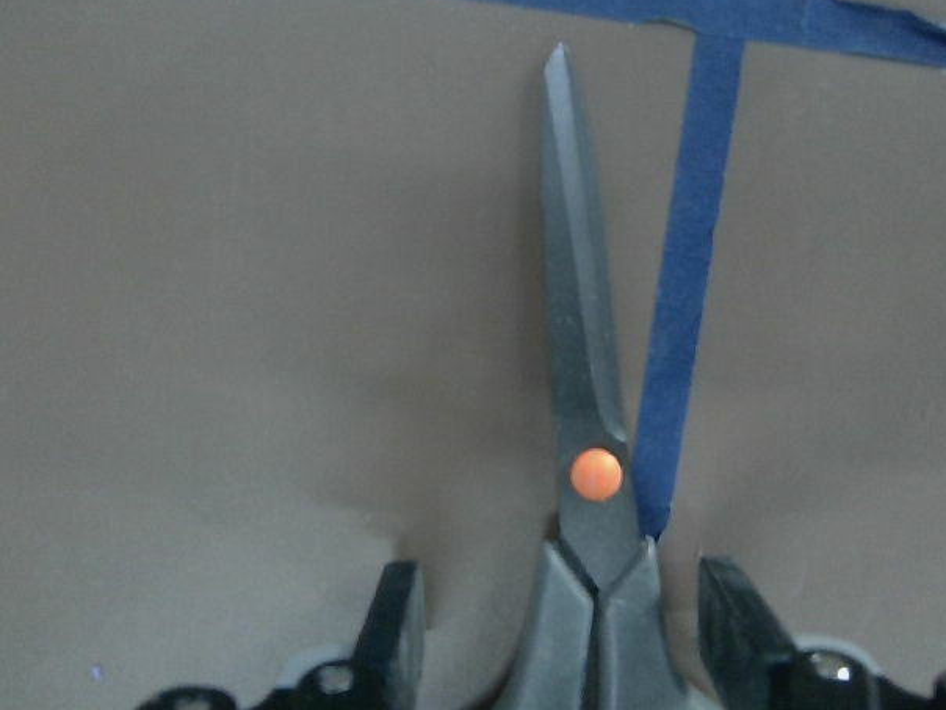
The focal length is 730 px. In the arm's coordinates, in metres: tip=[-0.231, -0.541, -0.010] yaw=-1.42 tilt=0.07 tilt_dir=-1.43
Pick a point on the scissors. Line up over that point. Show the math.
Scissors: at (592, 648)
Where the gripper would land: (558, 598)
Offset right in the picture ≈ 0.005 m
Offset up in the picture ≈ -0.003 m
Picture right, in the arm's axes = (cos(yaw), sin(yaw)) = (cos(-1.42), sin(-1.42)) = (0.150, -0.989)
Picture up, in the arm's axes = (-sin(yaw), cos(yaw)) = (0.989, 0.150)
Move = offset right · picture right + offset up · picture up = 0.005 · (0.150, -0.989) + (-0.003) · (0.989, 0.150) = (-0.002, -0.005) m
Target = tip + move = (-0.231, -0.541) + (-0.002, -0.005) = (-0.233, -0.546) m
Length of the move = √((-0.002)² + (-0.005)²) = 0.005 m
Lined up before the move (within 0.02 m)? 0.005 < 0.02, so yes
